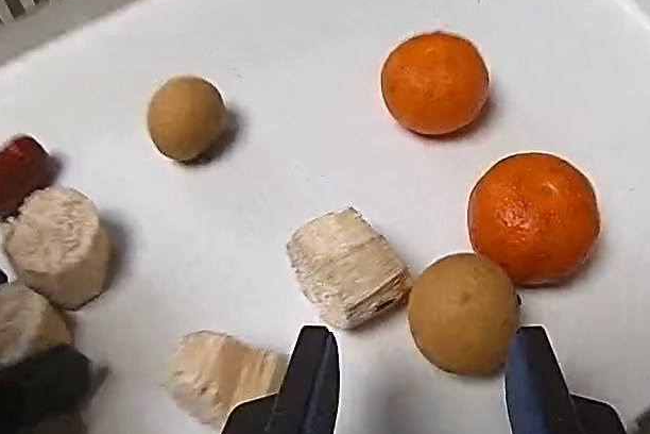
How wide does the brown round fruit seen at (461,312) measure? Reply in plain English.
Answer: The real-world width of the brown round fruit seen at (461,312) is close to 24 millimeters.
From where the camera stands, is the brown round fruit seen at (461,312) or the dark red fruit seen at (19,168) closer? Reply in plain English.
Answer: Looking at the brown round fruit seen at (461,312) and the dark red fruit seen at (19,168), what sits nearer the lens is the brown round fruit.
